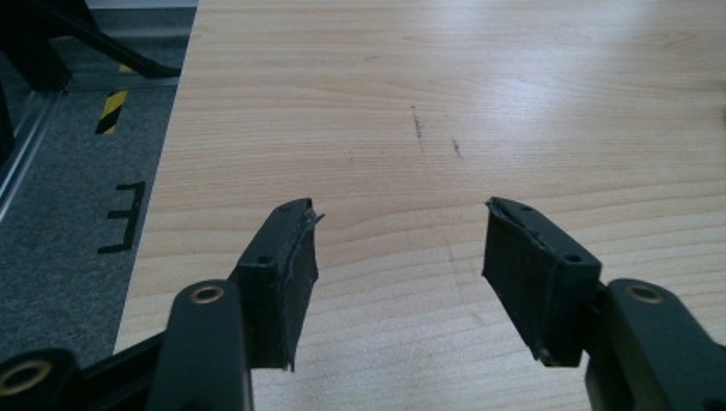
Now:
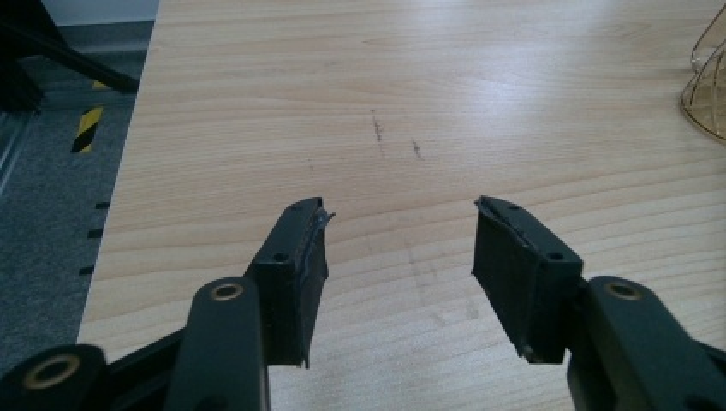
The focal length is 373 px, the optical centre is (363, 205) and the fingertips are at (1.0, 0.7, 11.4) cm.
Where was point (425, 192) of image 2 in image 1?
[465, 191]
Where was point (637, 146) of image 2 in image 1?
[681, 158]
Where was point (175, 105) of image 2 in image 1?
[217, 90]
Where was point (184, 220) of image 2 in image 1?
[225, 204]
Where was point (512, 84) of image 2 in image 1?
[553, 88]
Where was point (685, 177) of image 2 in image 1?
out of view
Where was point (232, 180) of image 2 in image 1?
[272, 168]
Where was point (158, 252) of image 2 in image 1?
[200, 234]
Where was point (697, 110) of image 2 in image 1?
out of view
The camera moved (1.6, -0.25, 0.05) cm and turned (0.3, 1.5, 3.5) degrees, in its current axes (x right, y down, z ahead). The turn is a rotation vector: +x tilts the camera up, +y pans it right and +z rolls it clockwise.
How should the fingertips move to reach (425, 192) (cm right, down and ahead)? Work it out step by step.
Match in image 1: (465, 191)
Lens distortion: small
Without the rotation = (465, 191) rotated by (-0.3, -1.5, -3.5) degrees = (454, 187)
Shift in x = 454 - 425 = 29 px
Pixels from centre = 454 - 363 = 91 px
Depth = (focal length * move right - pixels from centre * move ahead) / shift = (373 * 1.6 - 91 * 0.05) / 29 = (596.8 - 4.55) / 29 = 592.25 / 29 = 20.4 cm
Right of the camera = (x - centre x) * depth / focal length = (425 - 363) * 20.4 / 373 = 3.4 cm
Down from the camera = (y - centre y) * depth / focal length = (192 - 205) * 20.4 / 373 = -0.7 cm
Offset = (right, down, depth) - fingertips = (3.4, -0.7, 20.4) - (1.0, 0.7, 11.4) = (2.4, -1.4, 9.0) cm
Is that point where the fingertips would close? no
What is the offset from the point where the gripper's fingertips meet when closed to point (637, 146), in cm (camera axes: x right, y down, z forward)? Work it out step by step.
Match in image 1: (681, 158)
Lens distortion: small
Without the rotation = (681, 158) rotated by (-0.3, -1.5, -3.5) degrees = (661, 142)
Shift in x = 661 - 637 = 24 px
Pixels from centre = 661 - 363 = 298 px
Depth = (focal length * move right - pixels from centre * move ahead) / shift = (373 * 1.6 - 298 * 0.05) / 24 = (596.8 - 14.9) / 24 = 581.9 / 24 = 24.2 cm
Right of the camera ~ 18.0 cm
Down from the camera ~ -3.9 cm
Offset = (right, down, depth) - fingertips = (18.0, -3.9, 24.2) - (1.0, 0.7, 11.4) = (17.0, -4.6, 12.8) cm
Is that point where the fingertips would close? no
